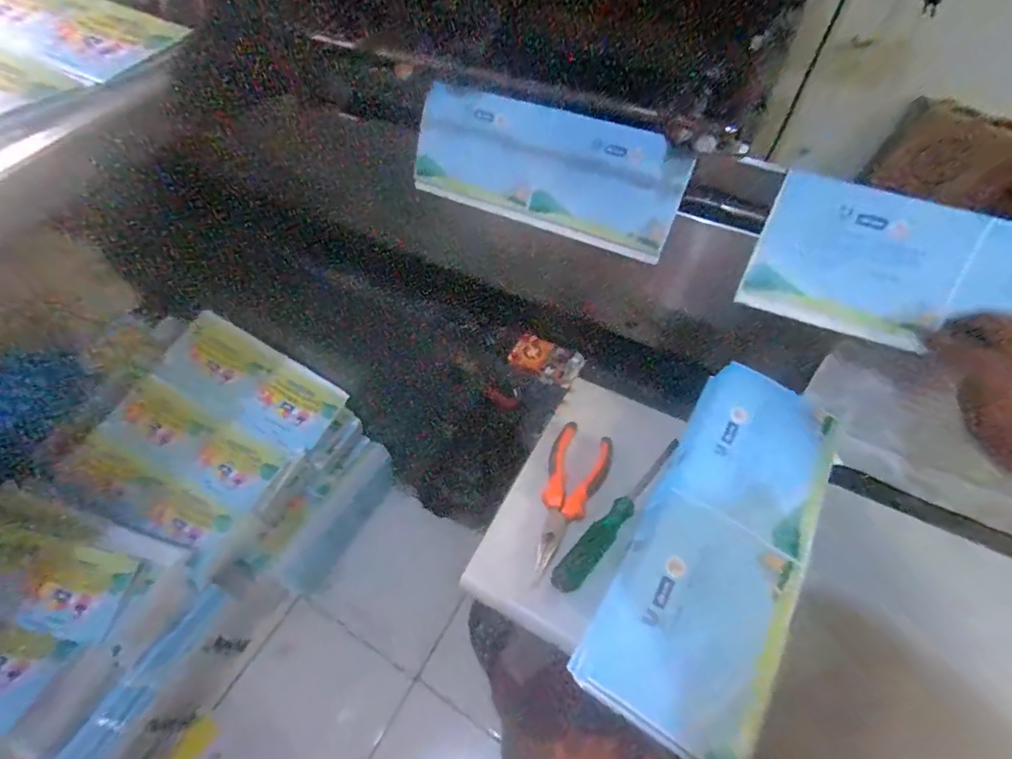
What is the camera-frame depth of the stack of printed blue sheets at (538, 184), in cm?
52.9
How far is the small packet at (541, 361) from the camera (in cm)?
69.8
